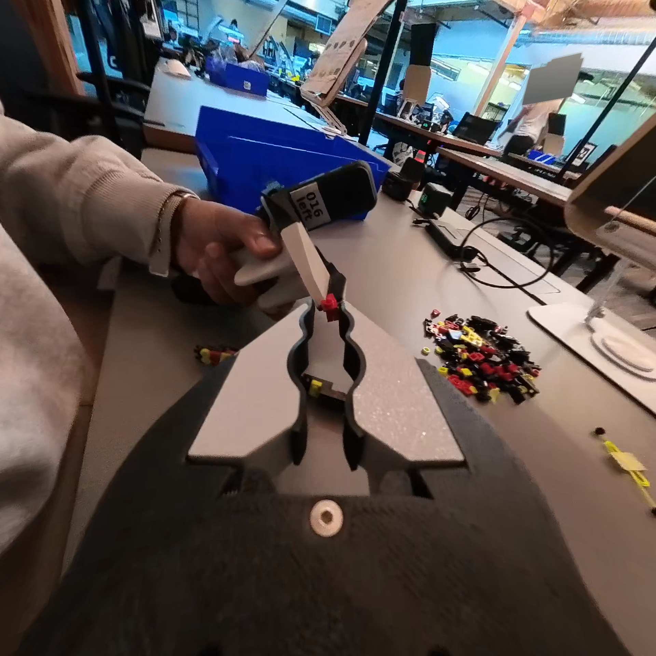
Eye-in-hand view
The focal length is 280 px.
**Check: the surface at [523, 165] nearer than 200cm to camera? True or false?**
false

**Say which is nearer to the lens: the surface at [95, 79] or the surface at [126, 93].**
the surface at [95, 79]

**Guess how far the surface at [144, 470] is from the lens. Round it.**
about 6cm

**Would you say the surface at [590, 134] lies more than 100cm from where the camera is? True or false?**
true

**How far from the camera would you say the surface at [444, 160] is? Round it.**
about 263cm

